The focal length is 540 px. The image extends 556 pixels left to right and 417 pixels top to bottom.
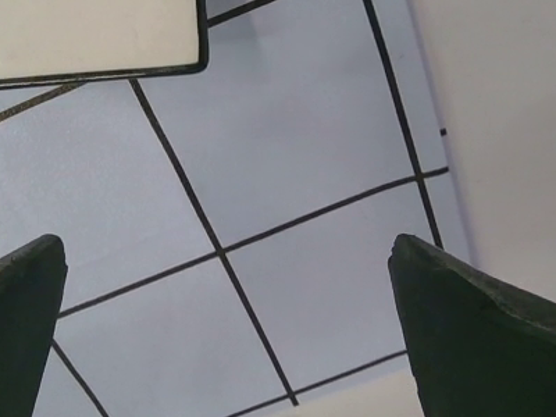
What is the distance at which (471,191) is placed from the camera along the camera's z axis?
22.1cm

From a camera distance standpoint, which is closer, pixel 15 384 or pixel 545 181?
pixel 15 384

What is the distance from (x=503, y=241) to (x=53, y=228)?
0.183 m

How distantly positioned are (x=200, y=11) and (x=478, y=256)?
0.507 ft

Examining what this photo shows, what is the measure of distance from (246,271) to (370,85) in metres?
0.088

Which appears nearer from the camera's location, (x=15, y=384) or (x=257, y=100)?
(x=15, y=384)

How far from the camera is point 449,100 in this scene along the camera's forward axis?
0.665 feet

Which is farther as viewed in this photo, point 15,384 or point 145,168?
point 145,168

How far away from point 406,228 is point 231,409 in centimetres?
11.8

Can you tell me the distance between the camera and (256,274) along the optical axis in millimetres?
226

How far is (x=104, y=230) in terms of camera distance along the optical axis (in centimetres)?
20.7

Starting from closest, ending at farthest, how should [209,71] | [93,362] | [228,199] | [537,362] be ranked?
[537,362] → [209,71] → [228,199] → [93,362]

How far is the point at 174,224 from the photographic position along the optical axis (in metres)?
0.210

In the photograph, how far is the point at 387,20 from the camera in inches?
7.33

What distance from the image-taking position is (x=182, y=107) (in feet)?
0.622

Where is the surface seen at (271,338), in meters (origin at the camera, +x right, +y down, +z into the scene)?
(-0.003, 0.057, 0.242)

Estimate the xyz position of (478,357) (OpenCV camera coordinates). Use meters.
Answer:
(0.036, 0.027, 0.102)

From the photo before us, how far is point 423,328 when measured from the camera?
12.9cm

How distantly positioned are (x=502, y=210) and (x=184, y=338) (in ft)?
0.469

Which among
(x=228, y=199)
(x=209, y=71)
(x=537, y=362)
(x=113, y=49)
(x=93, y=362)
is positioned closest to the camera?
(x=537, y=362)

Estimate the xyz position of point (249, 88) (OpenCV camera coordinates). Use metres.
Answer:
(-0.010, -0.042, 0.190)

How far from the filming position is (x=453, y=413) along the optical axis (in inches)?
4.48

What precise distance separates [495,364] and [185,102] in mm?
133
